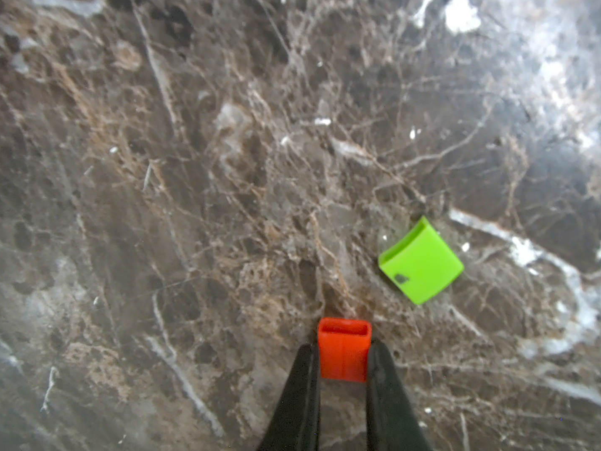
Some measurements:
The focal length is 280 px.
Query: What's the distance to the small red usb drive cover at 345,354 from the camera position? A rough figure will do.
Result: about 4 in
